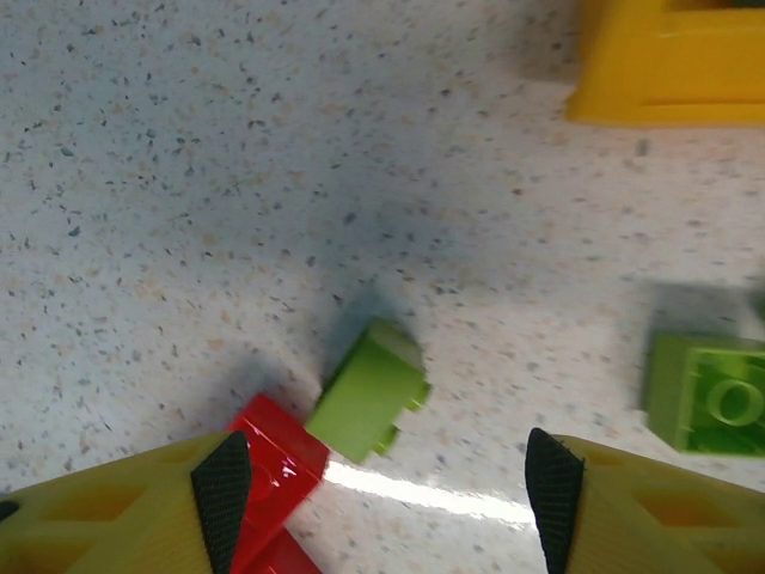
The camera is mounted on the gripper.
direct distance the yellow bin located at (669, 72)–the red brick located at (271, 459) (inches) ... 5.6
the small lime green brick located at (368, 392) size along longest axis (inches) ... 1.7
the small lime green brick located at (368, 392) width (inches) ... 0.8
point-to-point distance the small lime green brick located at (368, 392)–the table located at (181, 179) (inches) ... 3.6
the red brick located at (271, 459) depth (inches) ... 5.3
